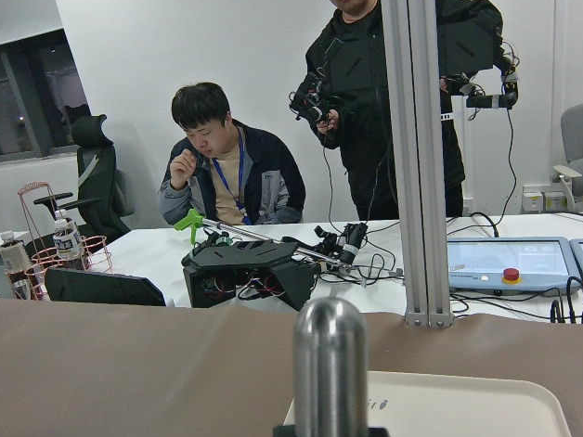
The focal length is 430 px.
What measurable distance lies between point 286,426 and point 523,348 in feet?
1.850

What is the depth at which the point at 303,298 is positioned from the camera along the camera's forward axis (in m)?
0.962

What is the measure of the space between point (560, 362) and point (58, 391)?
0.719m

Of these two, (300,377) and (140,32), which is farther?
(140,32)

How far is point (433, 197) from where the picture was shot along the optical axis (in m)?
0.581

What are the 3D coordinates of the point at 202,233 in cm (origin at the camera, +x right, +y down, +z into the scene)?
(-31.2, 5.2, 151.2)

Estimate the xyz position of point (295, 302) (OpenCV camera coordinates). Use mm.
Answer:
(9, 186, 947)

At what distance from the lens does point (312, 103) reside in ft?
4.407

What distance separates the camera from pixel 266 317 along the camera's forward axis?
0.765 metres

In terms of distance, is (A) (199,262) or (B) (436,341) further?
(A) (199,262)

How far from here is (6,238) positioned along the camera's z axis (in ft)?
3.919

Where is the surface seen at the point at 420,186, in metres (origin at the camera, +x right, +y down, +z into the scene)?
(0.175, -0.043, 0.583)

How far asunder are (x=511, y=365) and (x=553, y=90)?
212.2 cm

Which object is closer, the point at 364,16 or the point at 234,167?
the point at 364,16

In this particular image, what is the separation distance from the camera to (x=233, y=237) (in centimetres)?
121.3

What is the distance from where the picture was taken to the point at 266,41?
249.9cm

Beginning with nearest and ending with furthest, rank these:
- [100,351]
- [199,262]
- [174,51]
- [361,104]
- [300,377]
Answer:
[300,377]
[100,351]
[199,262]
[361,104]
[174,51]

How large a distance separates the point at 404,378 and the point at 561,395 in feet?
0.586

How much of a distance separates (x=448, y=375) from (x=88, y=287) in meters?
0.800

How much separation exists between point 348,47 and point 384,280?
2.020 feet

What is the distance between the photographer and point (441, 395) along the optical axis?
52.7 cm

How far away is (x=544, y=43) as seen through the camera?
2.124 meters

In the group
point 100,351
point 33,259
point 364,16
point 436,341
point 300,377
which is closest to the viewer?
point 300,377
